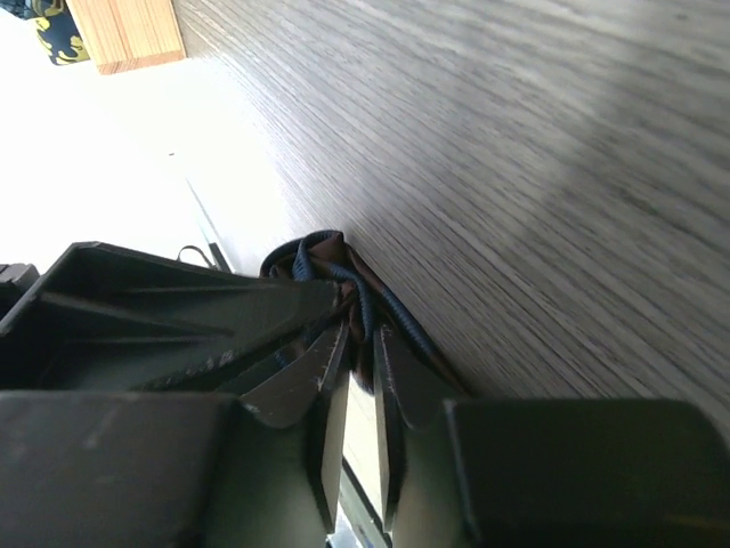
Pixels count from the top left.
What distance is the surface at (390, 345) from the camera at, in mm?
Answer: Approximately 115 millimetres.
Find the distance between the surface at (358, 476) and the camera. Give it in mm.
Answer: About 327 millimetres from the camera.
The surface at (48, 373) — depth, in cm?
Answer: Approximately 11.6 centimetres.
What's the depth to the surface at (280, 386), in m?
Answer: The camera is 0.087 metres from the surface at (280, 386).
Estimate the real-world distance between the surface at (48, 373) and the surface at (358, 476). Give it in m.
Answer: About 0.257 metres, straight-line.
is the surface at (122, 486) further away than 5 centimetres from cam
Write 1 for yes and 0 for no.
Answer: 0
